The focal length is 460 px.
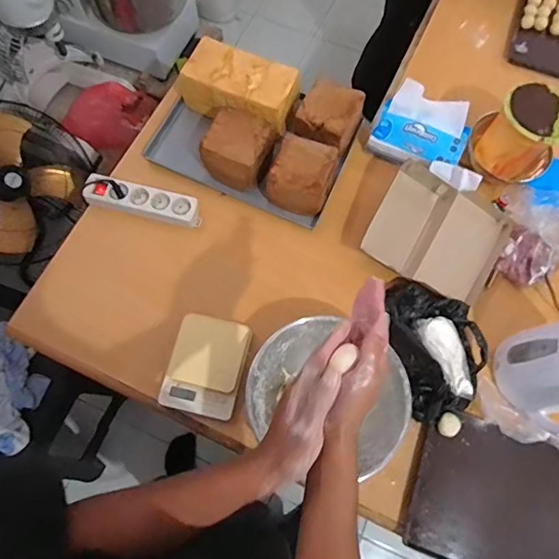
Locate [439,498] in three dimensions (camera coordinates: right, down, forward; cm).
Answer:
(27.1, 37.2, 78.2)

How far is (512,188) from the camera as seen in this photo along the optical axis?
88.1 centimetres

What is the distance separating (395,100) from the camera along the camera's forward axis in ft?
3.04

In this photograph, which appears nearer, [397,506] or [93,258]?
[397,506]

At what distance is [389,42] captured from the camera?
1390 millimetres

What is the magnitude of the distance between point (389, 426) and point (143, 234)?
576 millimetres

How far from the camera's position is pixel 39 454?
3.394 feet

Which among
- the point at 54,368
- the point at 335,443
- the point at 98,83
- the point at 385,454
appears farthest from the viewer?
the point at 98,83

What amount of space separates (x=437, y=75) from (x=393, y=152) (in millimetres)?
298

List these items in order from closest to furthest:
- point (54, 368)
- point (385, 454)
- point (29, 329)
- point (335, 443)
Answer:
point (335, 443)
point (385, 454)
point (29, 329)
point (54, 368)

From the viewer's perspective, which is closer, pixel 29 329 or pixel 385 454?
pixel 385 454

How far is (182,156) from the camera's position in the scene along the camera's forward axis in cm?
100.2

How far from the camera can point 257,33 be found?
6.651ft

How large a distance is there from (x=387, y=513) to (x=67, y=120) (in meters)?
1.64

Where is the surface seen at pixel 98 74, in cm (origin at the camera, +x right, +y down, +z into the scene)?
(-66.4, -75.2, 169.2)

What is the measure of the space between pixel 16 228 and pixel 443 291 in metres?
1.19

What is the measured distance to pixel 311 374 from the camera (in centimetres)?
43.4

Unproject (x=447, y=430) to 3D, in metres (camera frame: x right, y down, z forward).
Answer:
(0.292, 0.264, 0.802)

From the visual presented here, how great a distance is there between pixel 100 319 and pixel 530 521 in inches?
32.95

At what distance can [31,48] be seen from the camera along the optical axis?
1.49 metres

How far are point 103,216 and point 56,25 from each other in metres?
0.80

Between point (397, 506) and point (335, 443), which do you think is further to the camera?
point (397, 506)

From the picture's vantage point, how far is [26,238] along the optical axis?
1363 mm
